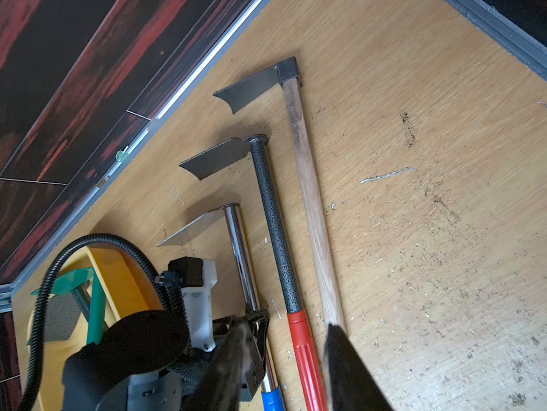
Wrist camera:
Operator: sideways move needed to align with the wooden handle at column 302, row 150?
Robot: right by 3 cm
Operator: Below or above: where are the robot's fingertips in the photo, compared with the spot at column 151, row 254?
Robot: below
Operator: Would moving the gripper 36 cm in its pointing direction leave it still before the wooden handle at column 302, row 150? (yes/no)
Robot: no
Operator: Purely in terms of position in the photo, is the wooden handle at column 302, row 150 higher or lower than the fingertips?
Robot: higher
